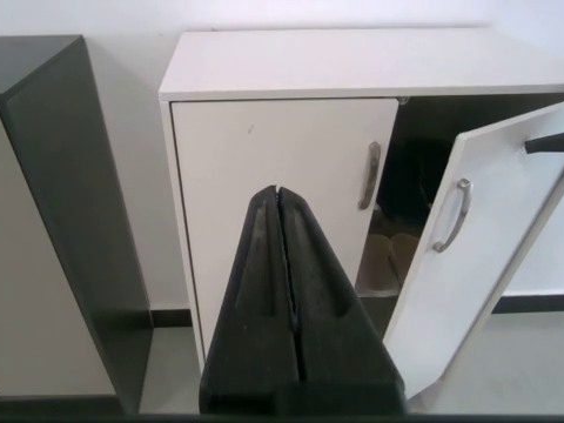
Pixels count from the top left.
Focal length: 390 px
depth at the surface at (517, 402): 95.3 centimeters.
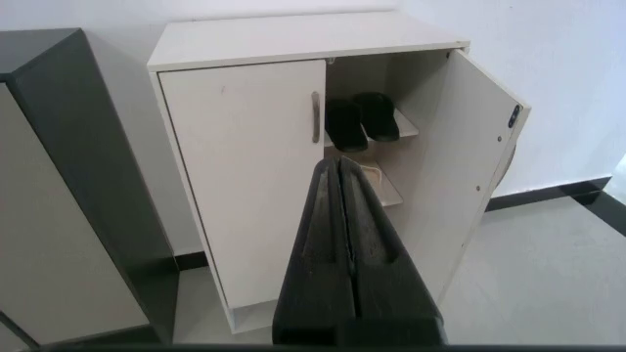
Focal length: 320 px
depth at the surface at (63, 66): 52.6 centimeters.
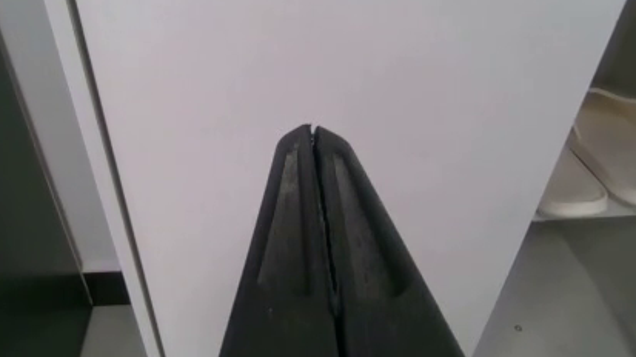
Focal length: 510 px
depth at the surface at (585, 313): 58.0 centimeters.
